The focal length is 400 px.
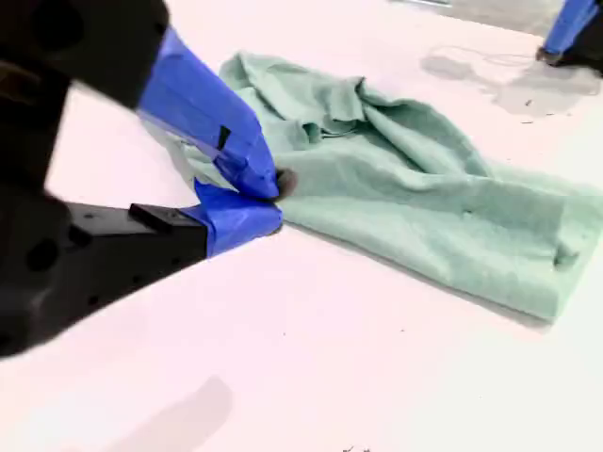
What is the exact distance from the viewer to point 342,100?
0.133m
